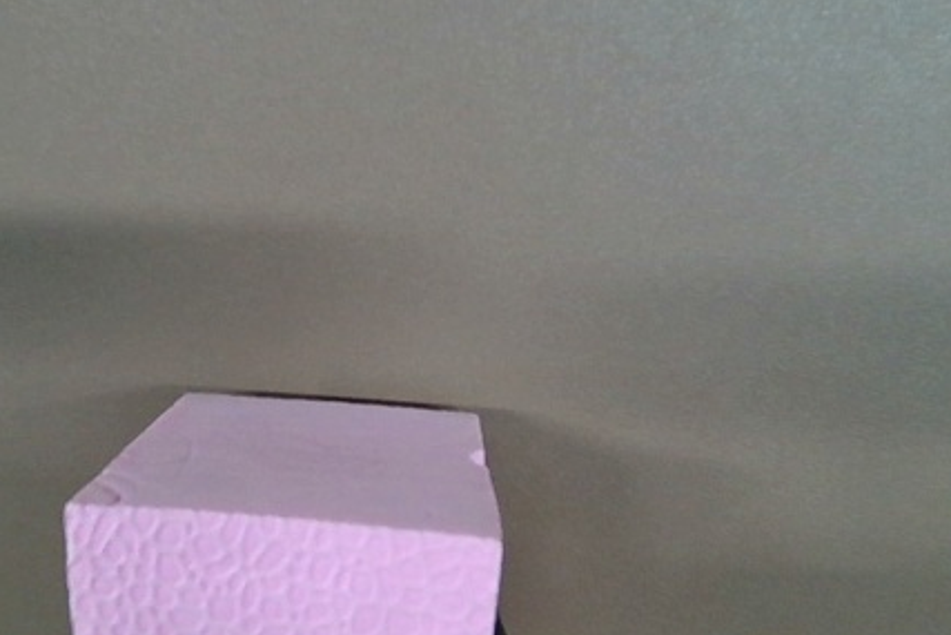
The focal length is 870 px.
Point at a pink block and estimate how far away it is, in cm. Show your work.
Pixel: (286, 560)
Endpoints: (72, 616), (493, 616)
Span in the image = 493 - 72 = 421 px
Real span ≈ 5.9 cm
Depth = focal length * real span / span in the image = 870 * 5.9 / 421 = 12.2 cm
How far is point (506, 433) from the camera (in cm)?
17.9
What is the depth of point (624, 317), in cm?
17.4
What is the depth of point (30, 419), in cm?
18.7
